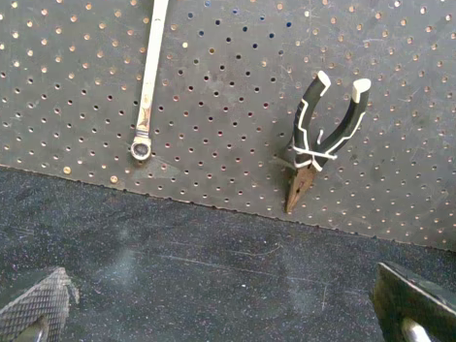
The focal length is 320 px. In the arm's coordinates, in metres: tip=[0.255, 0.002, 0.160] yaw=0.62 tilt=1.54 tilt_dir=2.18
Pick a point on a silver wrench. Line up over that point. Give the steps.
Silver wrench: pixel (147, 80)
Where the gripper would land: below the picture
Gap right in the picture ≈ -0.076 m
Gap up in the picture ≈ 0.238 m
Picture right, in the arm's axes = (cos(yaw), sin(yaw)) = (cos(0.62), sin(0.62)) = (0.814, 0.581)
Picture up, in the arm's axes = (-sin(yaw), cos(yaw)) = (-0.581, 0.814)
Move = gap right × picture right + gap up × picture up = -0.076 × (0.814, 0.581) + 0.238 × (-0.581, 0.814) = (-0.200, 0.150) m
Target = tip + move = (0.255, 0.002) + (-0.200, 0.150) = (0.055, 0.152) m
Length of the move = √((-0.200)² + 0.150²) = 0.250 m
Already lined up (within 0.02 m)? 0.250 ≥ 0.02, so no
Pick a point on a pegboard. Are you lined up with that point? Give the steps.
Pegboard: pixel (24, 80)
Where the gripper would land: below the picture
Gap right in the picture ≈ -0.197 m
Gap up in the picture ≈ 0.237 m
Picture right, in the arm's axes = (cos(yaw), sin(yaw)) = (cos(0.62), sin(0.62)) = (0.814, 0.581)
Picture up, in the arm's axes = (-sin(yaw), cos(yaw)) = (-0.581, 0.814)
Move = gap right × picture right + gap up × picture up = -0.197 × (0.814, 0.581) + 0.237 × (-0.581, 0.814) = (-0.298, 0.078) m
Target = tip + move = (0.255, 0.002) + (-0.298, 0.078) = (-0.043, 0.080) m
Length of the move = √((-0.298)² + 0.078²) = 0.308 m
Lined up (within 0.02 m)? 0.308 ≥ 0.02, so no
